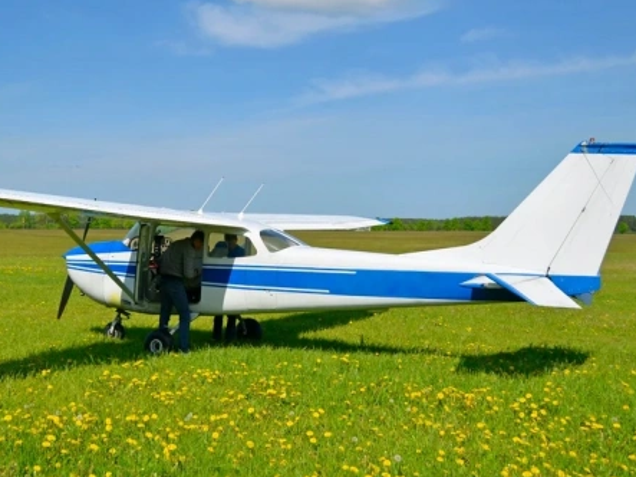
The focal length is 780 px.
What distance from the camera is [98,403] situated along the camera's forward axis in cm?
724

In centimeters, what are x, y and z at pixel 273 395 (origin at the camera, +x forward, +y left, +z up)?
(765, 44, -154)

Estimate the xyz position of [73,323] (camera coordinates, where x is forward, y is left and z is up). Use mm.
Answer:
(13420, 4275, -1500)

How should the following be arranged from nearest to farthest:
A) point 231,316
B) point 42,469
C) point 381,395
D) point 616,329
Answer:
point 42,469, point 381,395, point 231,316, point 616,329

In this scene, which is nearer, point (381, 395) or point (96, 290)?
point (381, 395)

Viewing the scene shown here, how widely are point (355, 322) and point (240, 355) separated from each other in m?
5.02

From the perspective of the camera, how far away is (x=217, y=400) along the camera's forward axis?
748 cm

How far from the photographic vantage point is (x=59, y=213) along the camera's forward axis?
946 centimetres

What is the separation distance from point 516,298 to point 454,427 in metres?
2.94

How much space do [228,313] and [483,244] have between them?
3.77m

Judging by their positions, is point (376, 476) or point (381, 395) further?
point (381, 395)

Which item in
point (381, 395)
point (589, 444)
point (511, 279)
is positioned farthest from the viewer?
point (511, 279)

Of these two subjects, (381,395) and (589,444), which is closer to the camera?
(589,444)

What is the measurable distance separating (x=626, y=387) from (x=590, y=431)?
1914mm

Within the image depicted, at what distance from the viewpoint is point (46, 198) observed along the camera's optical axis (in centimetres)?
908

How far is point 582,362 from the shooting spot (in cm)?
1058

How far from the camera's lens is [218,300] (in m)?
11.1

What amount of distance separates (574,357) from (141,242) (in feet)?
20.7

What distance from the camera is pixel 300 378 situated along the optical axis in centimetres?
860

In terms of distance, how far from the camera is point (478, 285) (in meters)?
9.49

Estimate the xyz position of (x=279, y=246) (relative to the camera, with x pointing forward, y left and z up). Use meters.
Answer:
(11.04, 0.55, -0.11)

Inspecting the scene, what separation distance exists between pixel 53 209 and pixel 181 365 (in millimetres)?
2443

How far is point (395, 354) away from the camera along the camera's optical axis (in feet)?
35.3
